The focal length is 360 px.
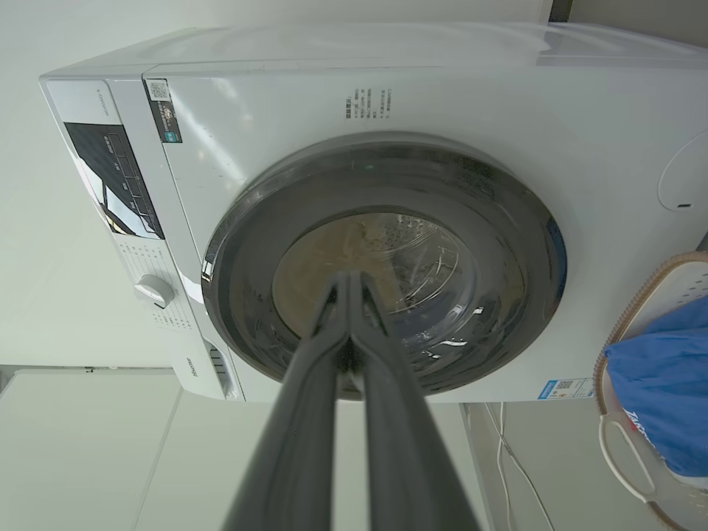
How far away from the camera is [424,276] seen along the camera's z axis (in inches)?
22.48

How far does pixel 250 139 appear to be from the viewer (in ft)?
1.274

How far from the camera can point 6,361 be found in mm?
1494

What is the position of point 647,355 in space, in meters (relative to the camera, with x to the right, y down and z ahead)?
(0.372, 0.114, 0.461)

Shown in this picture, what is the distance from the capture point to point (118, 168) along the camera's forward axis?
1.364ft

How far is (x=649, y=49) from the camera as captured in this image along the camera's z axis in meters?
0.448

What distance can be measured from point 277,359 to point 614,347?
48.7 cm

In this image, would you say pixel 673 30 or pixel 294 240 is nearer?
pixel 294 240

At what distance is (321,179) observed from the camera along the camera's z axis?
0.370m

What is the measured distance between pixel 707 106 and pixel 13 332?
2.069 metres

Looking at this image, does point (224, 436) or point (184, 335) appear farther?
point (224, 436)

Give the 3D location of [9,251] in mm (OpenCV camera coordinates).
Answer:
(-1145, -47, 1143)

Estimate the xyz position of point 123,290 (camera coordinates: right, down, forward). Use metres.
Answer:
(-0.815, 0.089, 1.255)

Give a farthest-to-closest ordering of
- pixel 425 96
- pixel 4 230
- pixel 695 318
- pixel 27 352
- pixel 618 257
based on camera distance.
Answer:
pixel 27 352
pixel 4 230
pixel 618 257
pixel 695 318
pixel 425 96

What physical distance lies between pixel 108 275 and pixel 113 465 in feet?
2.124

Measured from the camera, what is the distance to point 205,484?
116.2 cm

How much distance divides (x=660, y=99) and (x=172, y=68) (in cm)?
51.1

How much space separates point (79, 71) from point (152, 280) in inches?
10.94

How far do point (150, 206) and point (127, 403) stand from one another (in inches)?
50.35

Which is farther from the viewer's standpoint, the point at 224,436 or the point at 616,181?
the point at 224,436

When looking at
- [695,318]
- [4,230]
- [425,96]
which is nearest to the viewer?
[425,96]

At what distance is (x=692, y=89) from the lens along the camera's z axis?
373 mm

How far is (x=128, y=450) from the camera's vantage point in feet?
4.044
